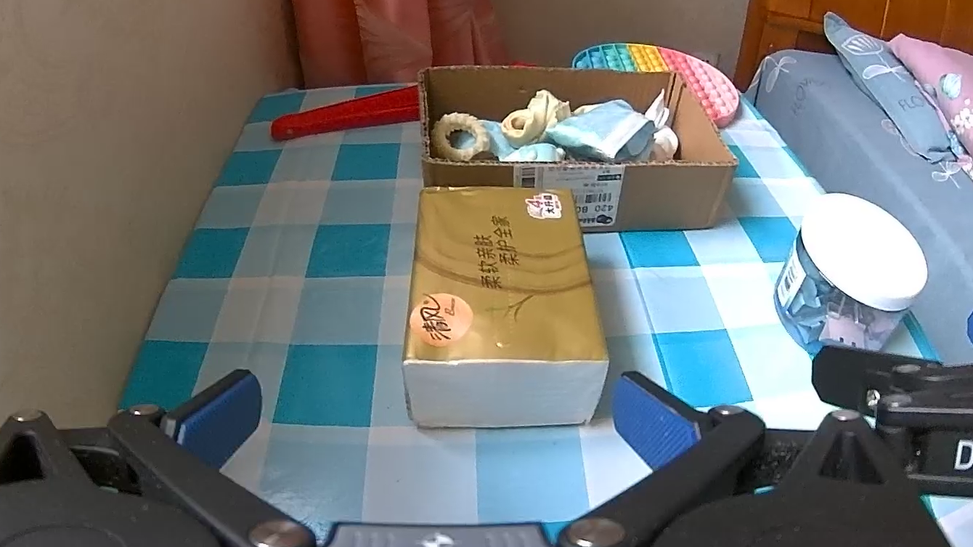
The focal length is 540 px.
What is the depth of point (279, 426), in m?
0.275
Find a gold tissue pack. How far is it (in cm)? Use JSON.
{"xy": [502, 298], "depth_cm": 25.7}
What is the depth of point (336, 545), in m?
0.058
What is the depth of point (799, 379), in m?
0.272
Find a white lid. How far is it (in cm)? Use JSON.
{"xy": [850, 272], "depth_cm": 24.4}
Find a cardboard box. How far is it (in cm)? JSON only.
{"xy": [650, 189], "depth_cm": 35.0}
